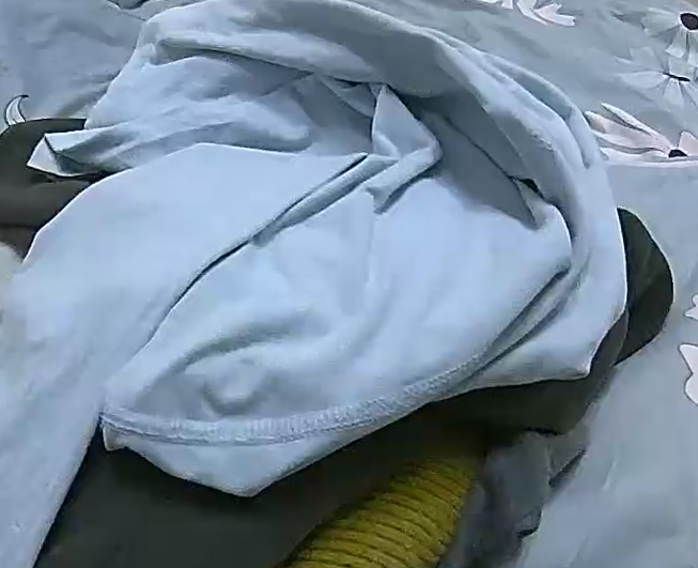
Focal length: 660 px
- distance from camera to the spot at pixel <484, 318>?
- 214 millimetres
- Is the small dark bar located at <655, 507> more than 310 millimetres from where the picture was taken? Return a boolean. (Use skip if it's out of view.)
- skip
